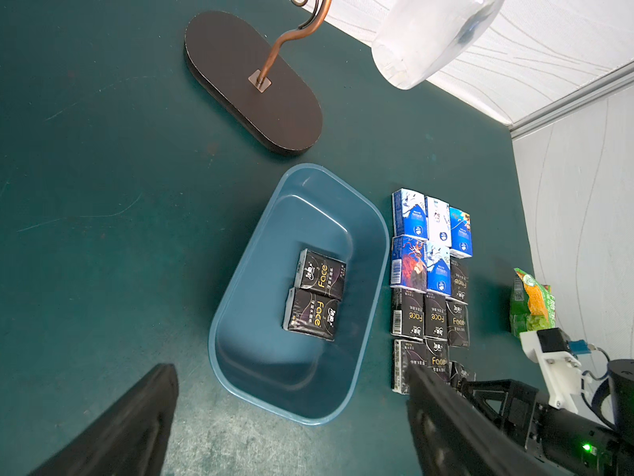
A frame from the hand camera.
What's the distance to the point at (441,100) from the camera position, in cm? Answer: Close to 58.8 centimeters.
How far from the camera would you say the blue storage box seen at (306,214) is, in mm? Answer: The camera is 371 millimeters from the blue storage box seen at (306,214).
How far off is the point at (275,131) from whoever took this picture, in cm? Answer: The depth is 35.0 centimeters.
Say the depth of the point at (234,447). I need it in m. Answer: 0.274 meters, roughly.
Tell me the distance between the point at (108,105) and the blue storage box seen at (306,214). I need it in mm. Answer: roughly 261 millimeters
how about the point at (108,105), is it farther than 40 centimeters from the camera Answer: no
